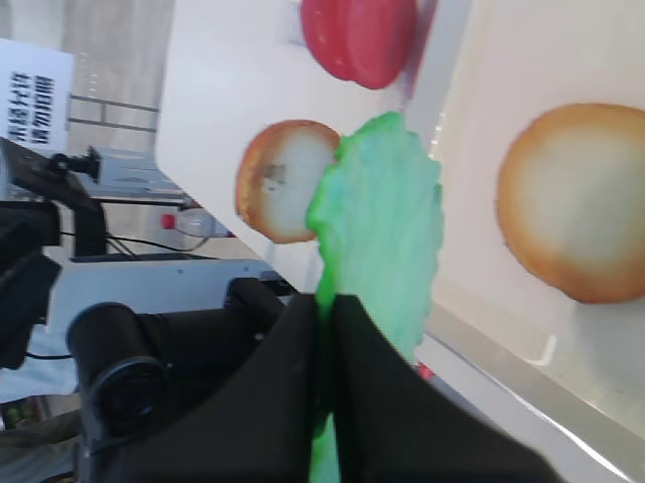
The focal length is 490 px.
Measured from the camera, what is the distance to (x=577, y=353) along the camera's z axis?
0.26m

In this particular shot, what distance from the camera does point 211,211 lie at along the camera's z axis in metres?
0.58

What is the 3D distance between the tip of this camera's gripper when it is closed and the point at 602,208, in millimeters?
182

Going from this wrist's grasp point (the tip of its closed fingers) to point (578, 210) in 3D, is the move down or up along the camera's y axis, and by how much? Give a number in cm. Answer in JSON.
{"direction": "up", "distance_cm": 3.3}

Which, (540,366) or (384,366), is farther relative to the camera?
(540,366)

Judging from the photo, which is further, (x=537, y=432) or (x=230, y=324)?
(x=230, y=324)

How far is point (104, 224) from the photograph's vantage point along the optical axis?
7.251ft

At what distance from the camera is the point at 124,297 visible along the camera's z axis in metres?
0.90

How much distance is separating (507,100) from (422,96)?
5.2 cm

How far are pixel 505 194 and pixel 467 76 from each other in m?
0.09

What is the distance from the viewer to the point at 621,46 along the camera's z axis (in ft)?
0.82

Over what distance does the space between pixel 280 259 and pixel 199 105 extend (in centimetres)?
24.1

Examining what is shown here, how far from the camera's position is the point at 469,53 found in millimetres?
315

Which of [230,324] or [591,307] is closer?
[591,307]

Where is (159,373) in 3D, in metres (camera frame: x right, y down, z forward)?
(-0.133, 0.119, 0.397)

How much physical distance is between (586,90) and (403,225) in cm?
17.1

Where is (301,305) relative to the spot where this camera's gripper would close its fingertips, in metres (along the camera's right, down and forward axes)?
(-0.005, -0.007, -0.013)

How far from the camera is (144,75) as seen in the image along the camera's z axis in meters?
2.61

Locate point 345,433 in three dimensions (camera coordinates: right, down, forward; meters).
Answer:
(0.004, 0.039, 0.092)

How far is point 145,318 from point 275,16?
1.011ft

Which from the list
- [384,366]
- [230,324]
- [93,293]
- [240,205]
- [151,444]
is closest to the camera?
[151,444]

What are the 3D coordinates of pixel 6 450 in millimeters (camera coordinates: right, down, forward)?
(-1333, 939, 2063)

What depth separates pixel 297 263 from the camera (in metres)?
0.45

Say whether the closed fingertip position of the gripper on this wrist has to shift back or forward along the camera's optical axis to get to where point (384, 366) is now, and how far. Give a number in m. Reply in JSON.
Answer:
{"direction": "back", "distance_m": 0.038}

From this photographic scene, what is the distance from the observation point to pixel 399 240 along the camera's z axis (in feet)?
0.50

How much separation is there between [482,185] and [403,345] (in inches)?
6.90

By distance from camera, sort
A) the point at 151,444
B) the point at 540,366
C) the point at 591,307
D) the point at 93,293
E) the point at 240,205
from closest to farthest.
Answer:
the point at 151,444, the point at 591,307, the point at 540,366, the point at 240,205, the point at 93,293
